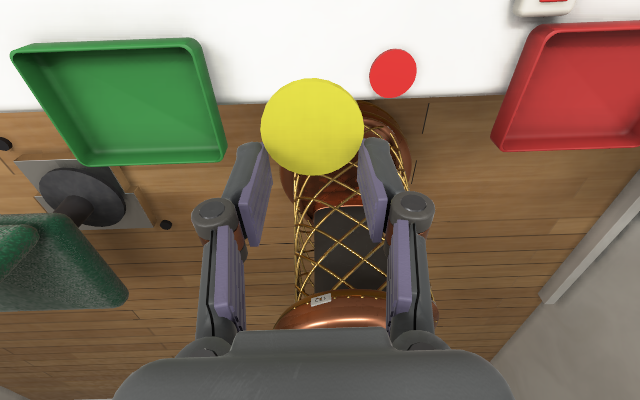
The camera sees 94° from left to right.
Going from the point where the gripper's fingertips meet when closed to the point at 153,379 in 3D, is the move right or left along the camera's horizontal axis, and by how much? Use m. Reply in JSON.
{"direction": "left", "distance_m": 0.026}

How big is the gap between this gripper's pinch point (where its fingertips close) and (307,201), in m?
1.159

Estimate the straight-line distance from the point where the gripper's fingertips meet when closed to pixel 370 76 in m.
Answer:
0.200

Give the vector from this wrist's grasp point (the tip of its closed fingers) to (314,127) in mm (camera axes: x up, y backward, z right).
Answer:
(22, 6, 0)

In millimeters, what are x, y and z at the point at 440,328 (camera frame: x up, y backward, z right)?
(-1094, -2524, 1026)

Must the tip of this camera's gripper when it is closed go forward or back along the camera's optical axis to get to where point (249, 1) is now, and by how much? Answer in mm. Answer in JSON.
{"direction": "forward", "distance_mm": 119}

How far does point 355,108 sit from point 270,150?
0.043 metres

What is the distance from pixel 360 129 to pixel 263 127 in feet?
0.140

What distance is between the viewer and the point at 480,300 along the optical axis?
2.239 m

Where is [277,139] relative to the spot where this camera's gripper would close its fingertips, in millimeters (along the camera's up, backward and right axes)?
(17, 2, -16)

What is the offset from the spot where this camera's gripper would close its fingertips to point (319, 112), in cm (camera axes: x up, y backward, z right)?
(2.7, 1.0, 0.3)

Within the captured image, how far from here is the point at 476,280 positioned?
2.064 metres

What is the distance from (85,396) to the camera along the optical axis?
3485mm

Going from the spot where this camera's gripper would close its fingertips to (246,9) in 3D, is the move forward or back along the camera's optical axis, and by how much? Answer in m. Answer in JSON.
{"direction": "forward", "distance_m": 0.122}

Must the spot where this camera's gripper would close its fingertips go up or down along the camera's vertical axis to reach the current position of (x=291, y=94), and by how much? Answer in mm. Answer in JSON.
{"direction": "up", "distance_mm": 33}

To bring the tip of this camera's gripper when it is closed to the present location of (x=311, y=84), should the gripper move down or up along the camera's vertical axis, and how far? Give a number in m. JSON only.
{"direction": "up", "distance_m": 0.036}

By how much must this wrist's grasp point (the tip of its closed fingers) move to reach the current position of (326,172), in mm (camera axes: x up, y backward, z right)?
(4, -10, 6)

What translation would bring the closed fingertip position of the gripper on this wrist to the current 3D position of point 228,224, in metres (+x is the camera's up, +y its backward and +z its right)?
(-0.018, 0.035, -0.028)

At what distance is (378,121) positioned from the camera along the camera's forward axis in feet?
3.438

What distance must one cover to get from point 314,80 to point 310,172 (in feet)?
0.145
